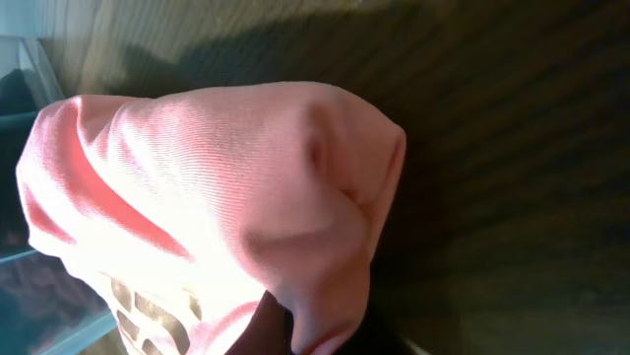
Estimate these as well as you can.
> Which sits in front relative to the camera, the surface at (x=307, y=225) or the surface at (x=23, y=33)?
The surface at (x=307, y=225).
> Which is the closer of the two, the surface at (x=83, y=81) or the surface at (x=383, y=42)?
The surface at (x=383, y=42).
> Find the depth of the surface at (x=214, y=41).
10.3 cm.
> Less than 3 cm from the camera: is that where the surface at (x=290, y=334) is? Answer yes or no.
No.
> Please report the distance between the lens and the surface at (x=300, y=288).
6.9 cm.
